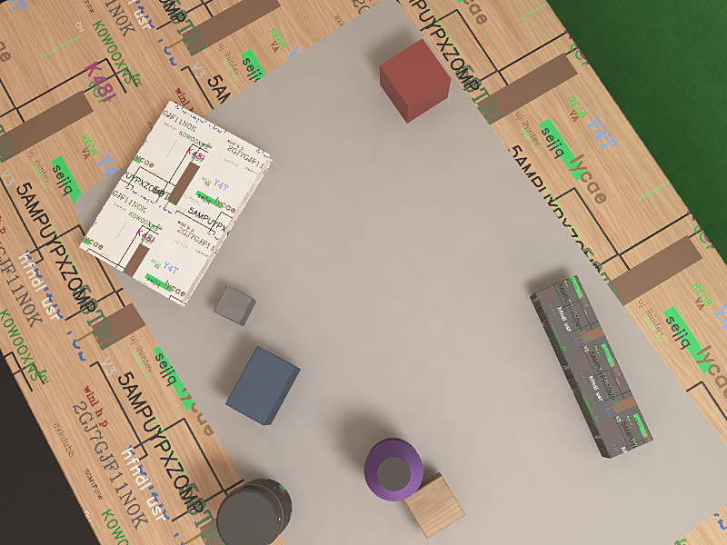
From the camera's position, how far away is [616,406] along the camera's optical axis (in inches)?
33.82

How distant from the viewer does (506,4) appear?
3.190ft

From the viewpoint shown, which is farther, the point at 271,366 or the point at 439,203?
the point at 439,203

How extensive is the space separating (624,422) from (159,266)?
0.514 m

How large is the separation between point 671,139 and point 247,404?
2.307 ft

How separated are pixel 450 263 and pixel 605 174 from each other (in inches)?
7.88

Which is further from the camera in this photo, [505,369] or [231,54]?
[231,54]

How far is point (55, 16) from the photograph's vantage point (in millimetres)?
986

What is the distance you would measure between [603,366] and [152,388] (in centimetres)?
47.8

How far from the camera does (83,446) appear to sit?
2.964ft

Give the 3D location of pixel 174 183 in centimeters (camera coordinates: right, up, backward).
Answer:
(-20.8, 9.7, -92.6)

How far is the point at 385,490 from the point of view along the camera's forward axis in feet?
2.538

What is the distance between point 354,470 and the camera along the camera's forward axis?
0.891 meters

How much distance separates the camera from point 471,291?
91.8 cm

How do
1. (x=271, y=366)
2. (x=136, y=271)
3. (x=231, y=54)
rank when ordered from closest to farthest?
(x=271, y=366)
(x=136, y=271)
(x=231, y=54)

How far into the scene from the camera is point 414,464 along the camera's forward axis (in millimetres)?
782

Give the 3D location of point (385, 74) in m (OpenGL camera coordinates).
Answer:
(0.024, 0.212, -0.906)
